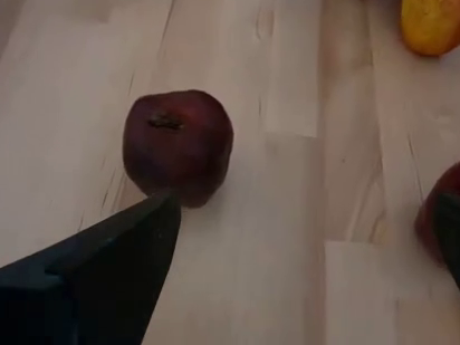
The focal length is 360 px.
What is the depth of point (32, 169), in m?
0.238
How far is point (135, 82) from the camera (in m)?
0.279
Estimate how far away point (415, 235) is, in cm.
25.9
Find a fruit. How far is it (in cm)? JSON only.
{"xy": [179, 126], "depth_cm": 19.0}
